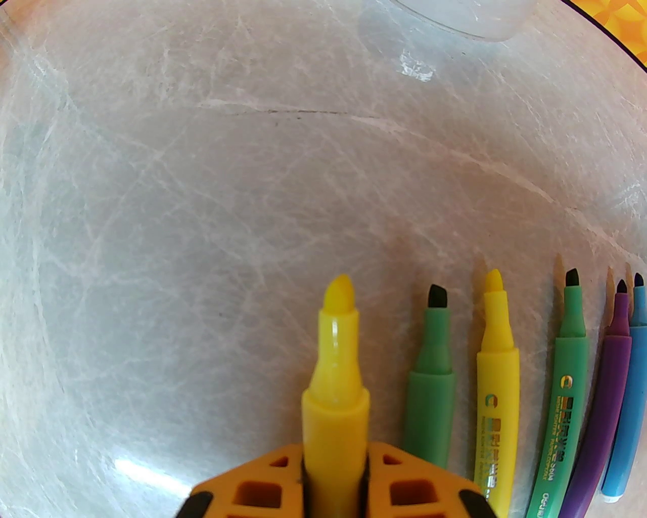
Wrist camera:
After exchanging the two side halves of this picture, would the right half contain the green marker located at <569, 369>? No.
True or false: from the camera, it is false that the green marker located at <569, 369> is right of the yellow marker located at <335, 400>? False.
